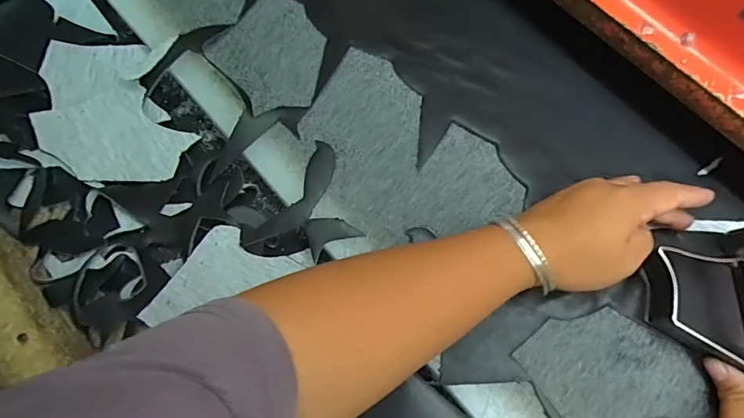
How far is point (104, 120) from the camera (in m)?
0.402
